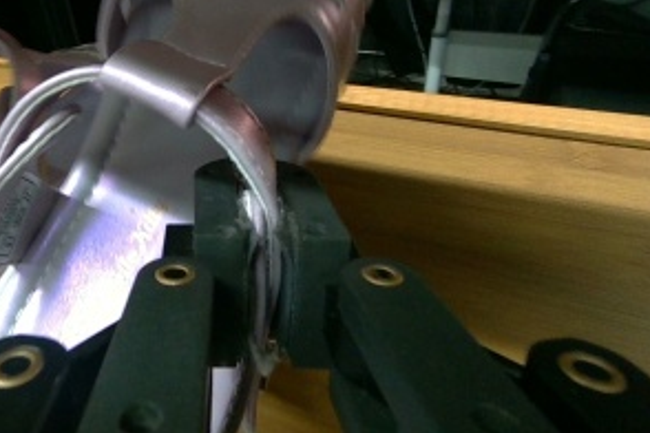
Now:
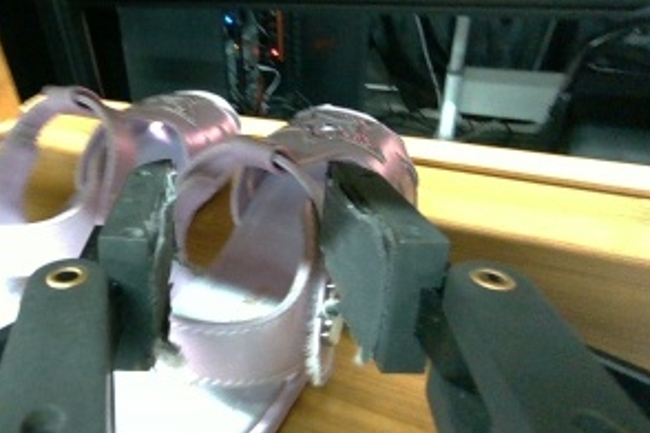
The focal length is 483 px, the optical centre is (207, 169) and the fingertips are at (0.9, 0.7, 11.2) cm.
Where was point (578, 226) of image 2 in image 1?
[503, 168]
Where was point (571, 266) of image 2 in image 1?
[489, 205]
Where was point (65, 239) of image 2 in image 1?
out of view
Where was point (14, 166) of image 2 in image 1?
out of view
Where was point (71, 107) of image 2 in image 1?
out of view
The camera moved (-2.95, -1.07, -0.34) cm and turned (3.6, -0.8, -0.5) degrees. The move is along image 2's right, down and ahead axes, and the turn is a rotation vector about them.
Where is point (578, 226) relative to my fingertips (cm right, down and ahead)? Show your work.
Match in image 1: (503, 168)
Lens distortion: small
Corrected for the turn = (503, 168) rotated by (-3.6, 0.8, 0.5) degrees = (513, 201)
Shift in x = 513 - 578 = -65 px
Pixels from centre = 513 - 207 = 306 px
Depth = (focal length · move right - pixels from centre · move ahead) / shift = (483 · (-2.95) - 306 · (-0.34)) / (-65) = (-1424.85 - (-104.04)) / (-65) = -1320.81 / (-65) = 20.3 cm
Right of the camera ≈ 15.8 cm
Down from the camera ≈ 2.4 cm
Offset = (right, down, depth) - fingertips = (15.8, 2.4, 20.3) - (0.9, 0.7, 11.2) = (14.9, 1.7, 9.1) cm
Between the fingers? no
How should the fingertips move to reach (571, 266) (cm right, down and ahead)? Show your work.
Match in image 1: (489, 205)
Lens distortion: small
Corrected for the turn = (489, 205) rotated by (-3.6, 0.8, 0.5) degrees = (500, 239)
Shift in x = 500 - 571 = -71 px
Pixels from centre = 500 - 207 = 293 px
Depth = (focal length · move right - pixels from centre · move ahead) / shift = (483 · (-2.95) - 293 · (-0.34)) / (-71) = (-1424.85 - (-99.62)) / (-71) = -1325.23 / (-71) = 18.7 cm
Right of the camera ≈ 14.3 cm
Down from the camera ≈ 3.8 cm
Offset = (right, down, depth) - fingertips = (14.3, 3.8, 18.7) - (0.9, 0.7, 11.2) = (13.4, 3.1, 7.5) cm
Between the fingers? no
